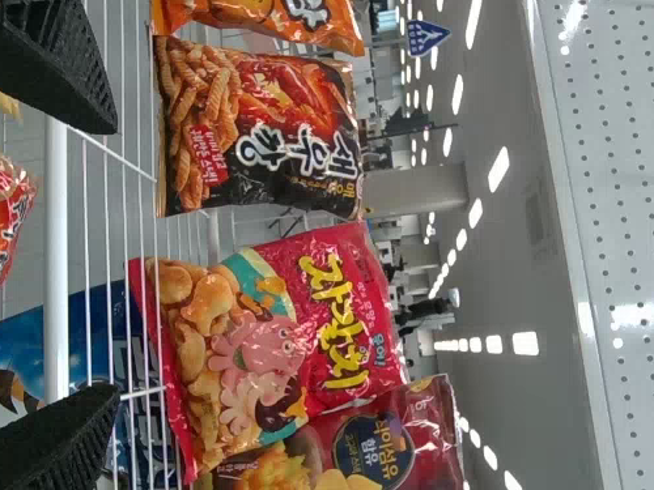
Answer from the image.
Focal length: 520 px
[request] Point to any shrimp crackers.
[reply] 258,130
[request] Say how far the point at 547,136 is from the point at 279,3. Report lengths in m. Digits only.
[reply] 0.285
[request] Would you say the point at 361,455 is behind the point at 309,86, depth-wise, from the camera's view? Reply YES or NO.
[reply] NO.
